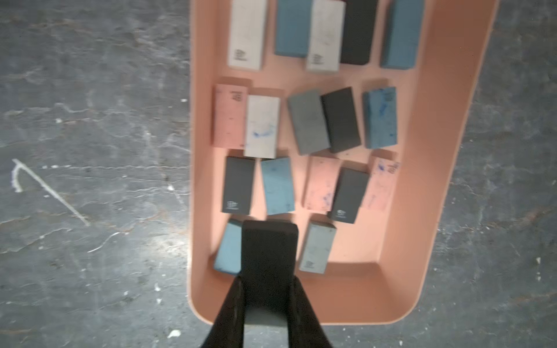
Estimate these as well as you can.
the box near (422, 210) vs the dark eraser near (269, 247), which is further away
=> The box
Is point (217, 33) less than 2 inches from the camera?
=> No
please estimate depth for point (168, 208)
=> Roughly 17 centimeters
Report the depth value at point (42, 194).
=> Roughly 16 centimeters
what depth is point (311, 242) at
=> Roughly 18 centimeters
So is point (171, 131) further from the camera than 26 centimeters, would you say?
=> No
